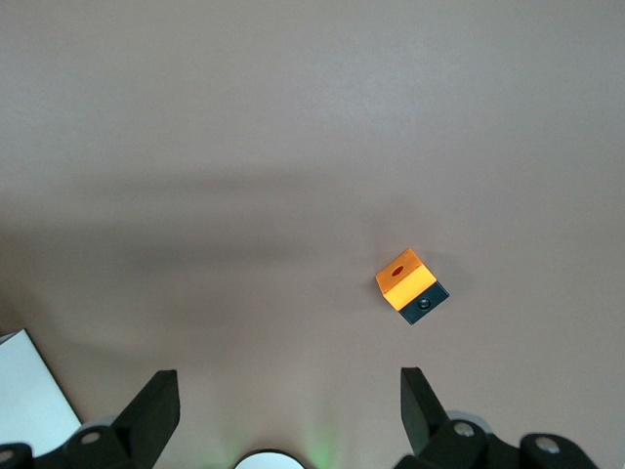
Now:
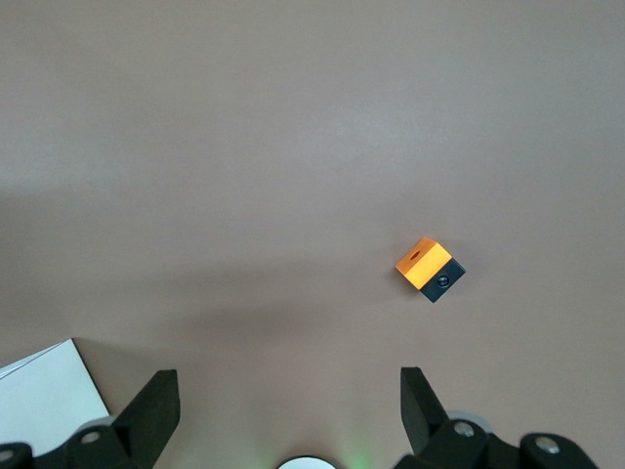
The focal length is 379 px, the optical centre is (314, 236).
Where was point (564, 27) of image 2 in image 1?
[601, 19]
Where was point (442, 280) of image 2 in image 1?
[423, 303]
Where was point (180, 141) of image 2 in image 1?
[140, 123]
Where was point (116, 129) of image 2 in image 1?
[64, 103]
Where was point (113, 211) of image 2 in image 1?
[65, 198]
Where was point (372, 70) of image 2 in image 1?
[369, 55]
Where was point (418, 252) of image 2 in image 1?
[401, 268]
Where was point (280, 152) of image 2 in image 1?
[256, 145]
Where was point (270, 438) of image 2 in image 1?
[236, 432]
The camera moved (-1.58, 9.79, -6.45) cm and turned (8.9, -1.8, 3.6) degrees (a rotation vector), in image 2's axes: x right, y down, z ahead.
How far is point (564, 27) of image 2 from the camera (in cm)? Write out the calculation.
Match in image 1: (601, 19)
Lens distortion: small
Without the rotation = (601, 19) rotated by (-8.9, 1.8, -3.6) degrees = (586, 71)
Parallax in y = 71 - 27 = 44 px
Pixels from centre = 71 - 236 = -165 px
Depth = (focal length * move down - pixels from centre * move ahead) / parallax = (379 * 9.79 - (-165) * (-6.45)) / 44 = (3710.41 - 1064.25) / 44 = 2646.16 / 44 = 60.1 cm
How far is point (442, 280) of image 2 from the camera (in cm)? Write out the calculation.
Match in image 1: (423, 303)
Lens distortion: small
Without the rotation = (423, 303) rotated by (-8.9, 1.8, -3.6) degrees = (447, 359)
Parallax in y = 359 - 280 = 79 px
Pixels from centre = 359 - 236 = 123 px
Depth = (focal length * move down - pixels from centre * move ahead) / parallax = (379 * 9.79 - 123 * (-6.45)) / 79 = (3710.41 - (-793.35)) / 79 = 4503.76 / 79 = 57.0 cm
